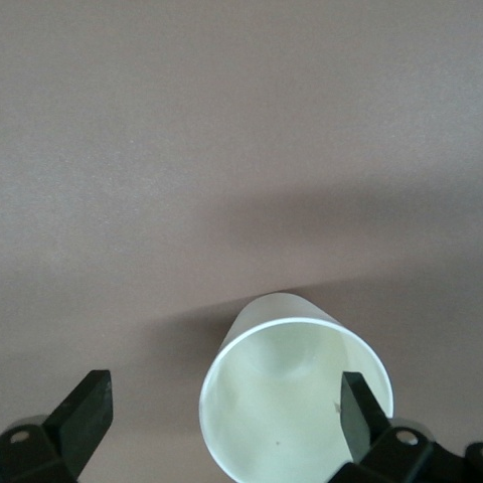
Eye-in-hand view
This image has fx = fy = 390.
* **claw tip to the cup distance:** 67 mm
